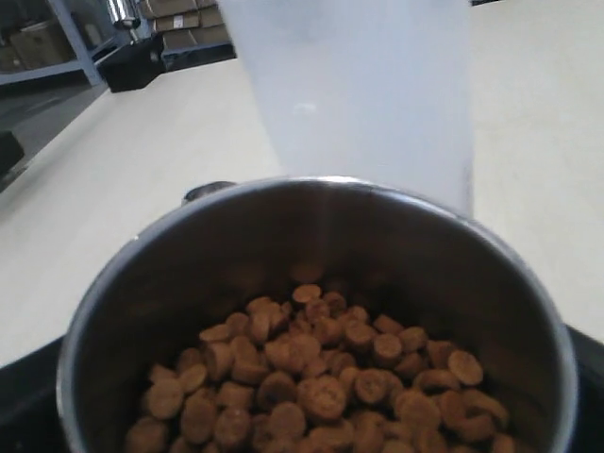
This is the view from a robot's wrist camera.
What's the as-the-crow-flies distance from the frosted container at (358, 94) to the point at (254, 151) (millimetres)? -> About 209 mm
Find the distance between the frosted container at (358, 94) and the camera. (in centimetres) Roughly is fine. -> About 13 cm
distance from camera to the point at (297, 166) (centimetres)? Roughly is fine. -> About 15 cm
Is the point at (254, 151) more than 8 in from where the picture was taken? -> Yes
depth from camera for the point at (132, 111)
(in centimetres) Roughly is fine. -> About 47 cm
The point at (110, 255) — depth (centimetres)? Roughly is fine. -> About 26 cm
